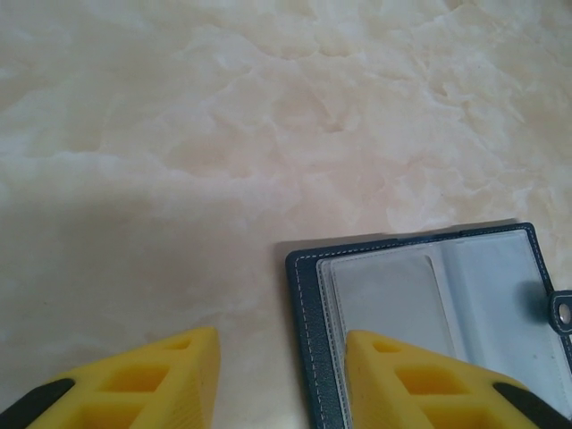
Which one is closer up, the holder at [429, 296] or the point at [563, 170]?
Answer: holder at [429, 296]
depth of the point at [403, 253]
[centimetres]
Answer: 15.7
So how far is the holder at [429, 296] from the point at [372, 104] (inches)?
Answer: 4.0
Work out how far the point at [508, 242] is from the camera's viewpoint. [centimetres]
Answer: 18.6
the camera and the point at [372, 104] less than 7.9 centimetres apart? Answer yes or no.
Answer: No
